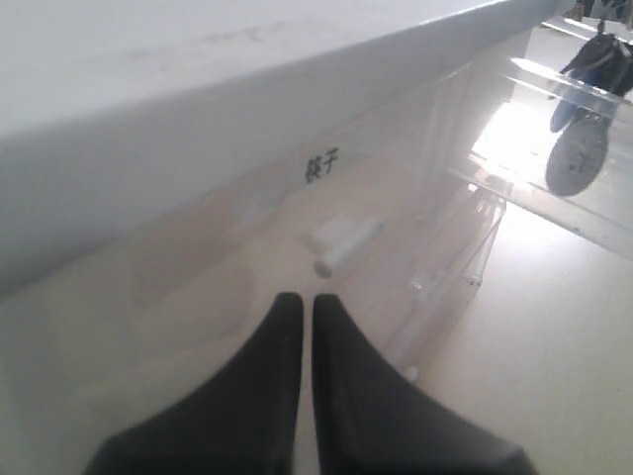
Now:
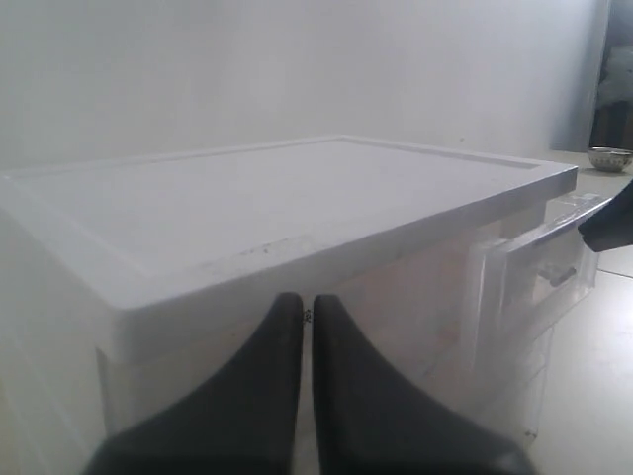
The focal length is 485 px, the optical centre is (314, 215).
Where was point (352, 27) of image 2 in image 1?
out of view
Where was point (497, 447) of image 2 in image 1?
on the gripper
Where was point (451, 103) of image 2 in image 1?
out of view
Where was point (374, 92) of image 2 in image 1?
out of view
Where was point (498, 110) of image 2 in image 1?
out of view
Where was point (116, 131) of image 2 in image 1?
out of view
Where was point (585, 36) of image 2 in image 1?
out of view
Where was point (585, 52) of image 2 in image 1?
out of view
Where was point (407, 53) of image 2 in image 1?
out of view
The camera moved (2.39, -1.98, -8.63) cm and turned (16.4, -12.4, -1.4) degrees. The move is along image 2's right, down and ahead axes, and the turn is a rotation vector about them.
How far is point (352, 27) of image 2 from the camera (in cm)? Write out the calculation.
Same point in image 1: out of view, so can't triangulate
Depth ≈ 87.9 cm
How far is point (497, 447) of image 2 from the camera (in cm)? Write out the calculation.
Same point in image 1: it moves with the camera, so can't triangulate
Depth ≈ 5.6 cm
